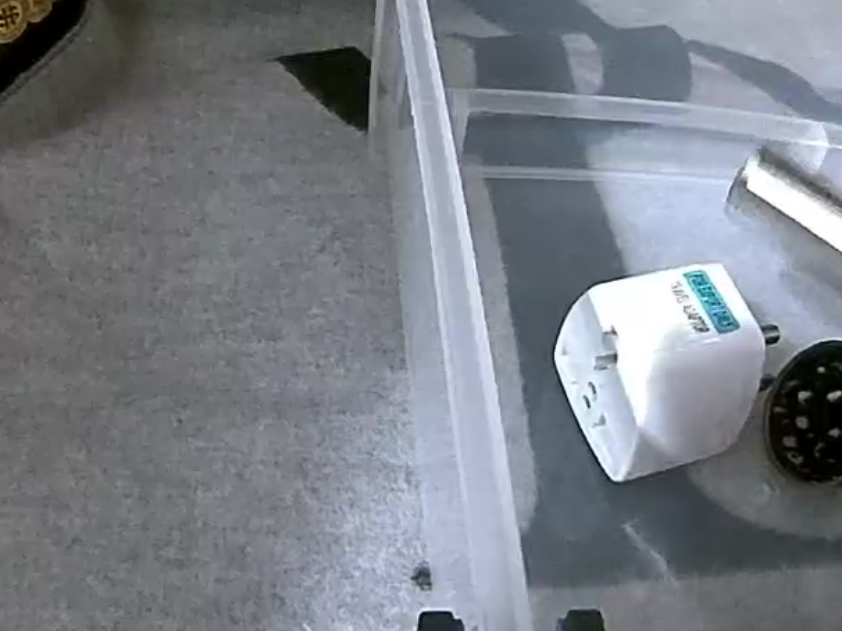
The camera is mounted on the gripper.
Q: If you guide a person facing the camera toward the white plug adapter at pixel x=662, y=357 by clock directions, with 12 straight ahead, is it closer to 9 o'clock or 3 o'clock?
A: 9 o'clock
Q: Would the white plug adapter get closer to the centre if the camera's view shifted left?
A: no
